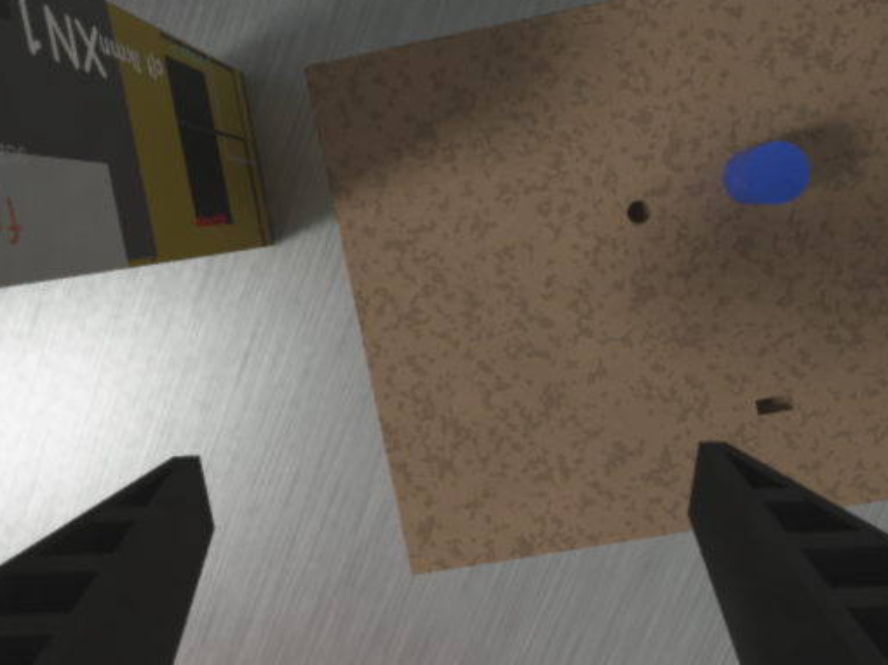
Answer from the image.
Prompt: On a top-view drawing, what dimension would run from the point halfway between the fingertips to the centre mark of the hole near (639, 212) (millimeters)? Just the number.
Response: 60

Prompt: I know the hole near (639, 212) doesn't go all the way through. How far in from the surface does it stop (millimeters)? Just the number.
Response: 9

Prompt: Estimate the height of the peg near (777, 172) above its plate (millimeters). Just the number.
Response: 17

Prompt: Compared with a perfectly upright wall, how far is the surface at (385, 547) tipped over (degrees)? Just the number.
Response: 90

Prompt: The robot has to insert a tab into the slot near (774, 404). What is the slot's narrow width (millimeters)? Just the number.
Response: 4

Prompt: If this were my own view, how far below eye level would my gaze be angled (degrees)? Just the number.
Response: 79

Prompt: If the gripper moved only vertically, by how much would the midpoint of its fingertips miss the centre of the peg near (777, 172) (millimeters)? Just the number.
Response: 86

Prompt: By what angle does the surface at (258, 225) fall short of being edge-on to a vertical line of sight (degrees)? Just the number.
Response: 0

